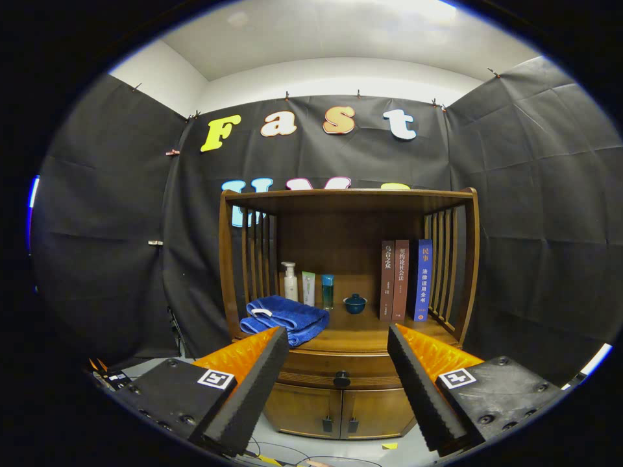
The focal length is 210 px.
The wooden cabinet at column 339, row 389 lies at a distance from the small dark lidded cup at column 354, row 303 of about 31 centimeters.
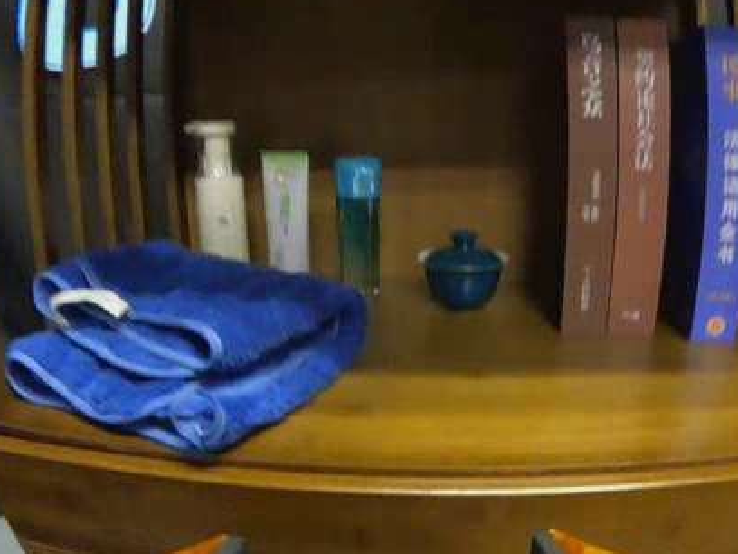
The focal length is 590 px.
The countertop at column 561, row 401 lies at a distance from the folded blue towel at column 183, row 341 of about 21 centimeters.
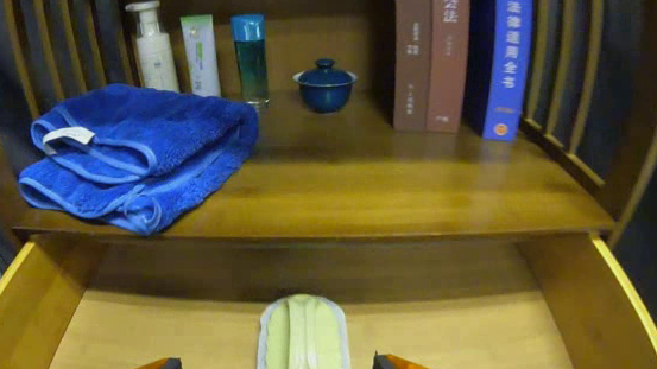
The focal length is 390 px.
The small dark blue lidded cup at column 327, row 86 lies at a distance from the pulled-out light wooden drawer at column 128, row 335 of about 36 centimeters.
